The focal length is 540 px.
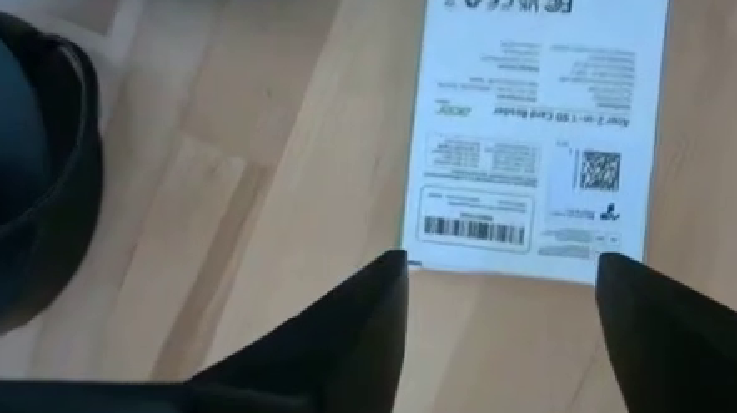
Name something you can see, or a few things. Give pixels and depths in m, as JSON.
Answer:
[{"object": "white printed card", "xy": [541, 112], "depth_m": 0.180}]

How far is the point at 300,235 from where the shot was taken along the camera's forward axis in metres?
0.220

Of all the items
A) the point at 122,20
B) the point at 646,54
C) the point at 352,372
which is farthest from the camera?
the point at 122,20

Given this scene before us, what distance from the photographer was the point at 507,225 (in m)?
0.184

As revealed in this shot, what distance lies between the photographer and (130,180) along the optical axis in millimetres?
239

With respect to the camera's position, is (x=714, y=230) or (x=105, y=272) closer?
(x=714, y=230)

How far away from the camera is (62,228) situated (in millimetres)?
230

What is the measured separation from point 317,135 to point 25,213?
4.40 inches

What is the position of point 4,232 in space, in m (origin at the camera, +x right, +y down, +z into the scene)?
(-0.134, 0.009, 0.219)

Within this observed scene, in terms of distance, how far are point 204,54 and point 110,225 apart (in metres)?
0.082

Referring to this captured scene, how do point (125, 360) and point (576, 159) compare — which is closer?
point (576, 159)

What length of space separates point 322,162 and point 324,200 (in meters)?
0.015

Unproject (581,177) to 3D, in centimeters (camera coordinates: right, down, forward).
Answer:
(7.3, -1.0, 17.7)

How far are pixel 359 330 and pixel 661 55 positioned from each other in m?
0.155

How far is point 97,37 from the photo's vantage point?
0.243 m

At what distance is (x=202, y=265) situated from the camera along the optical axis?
0.231 metres

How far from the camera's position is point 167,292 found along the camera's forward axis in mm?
235

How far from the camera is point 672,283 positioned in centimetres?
8.2
